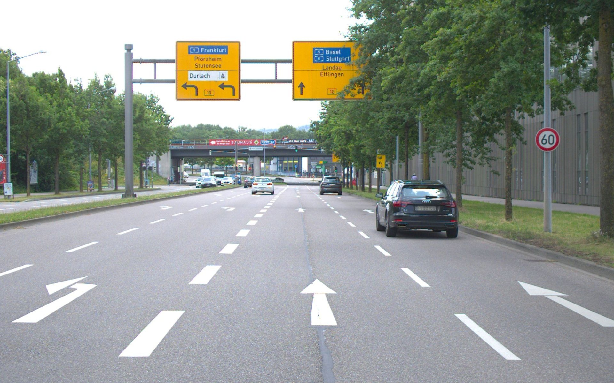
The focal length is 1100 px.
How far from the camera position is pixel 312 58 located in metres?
54.6

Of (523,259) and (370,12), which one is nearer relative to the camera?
(523,259)

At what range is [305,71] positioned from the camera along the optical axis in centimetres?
5461

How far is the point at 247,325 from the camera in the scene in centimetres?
1087

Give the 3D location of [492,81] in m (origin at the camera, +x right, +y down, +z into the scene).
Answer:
(5.77, -3.26, 33.72)

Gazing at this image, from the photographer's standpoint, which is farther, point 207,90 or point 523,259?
point 207,90

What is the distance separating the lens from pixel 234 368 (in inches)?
331

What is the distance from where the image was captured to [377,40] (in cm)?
4804

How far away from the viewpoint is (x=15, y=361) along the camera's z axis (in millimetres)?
8550

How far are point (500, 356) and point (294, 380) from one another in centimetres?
209

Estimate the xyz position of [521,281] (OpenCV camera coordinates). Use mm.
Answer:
(3151, 1367, 15930)

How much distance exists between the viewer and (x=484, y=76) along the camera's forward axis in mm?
31458

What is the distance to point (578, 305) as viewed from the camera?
13.1 metres

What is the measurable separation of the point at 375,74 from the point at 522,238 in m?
30.5

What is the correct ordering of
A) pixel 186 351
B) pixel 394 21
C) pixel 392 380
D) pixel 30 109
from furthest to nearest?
pixel 30 109, pixel 394 21, pixel 186 351, pixel 392 380

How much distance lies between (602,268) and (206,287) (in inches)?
269

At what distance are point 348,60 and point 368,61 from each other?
1.05 meters

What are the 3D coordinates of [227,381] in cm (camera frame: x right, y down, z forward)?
(-55, 139, 787)

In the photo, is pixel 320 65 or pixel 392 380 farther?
pixel 320 65

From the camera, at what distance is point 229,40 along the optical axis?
179ft

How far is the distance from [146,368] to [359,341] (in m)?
2.20

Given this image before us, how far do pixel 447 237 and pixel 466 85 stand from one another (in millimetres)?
8113

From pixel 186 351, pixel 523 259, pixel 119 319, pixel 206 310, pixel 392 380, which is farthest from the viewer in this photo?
pixel 523 259
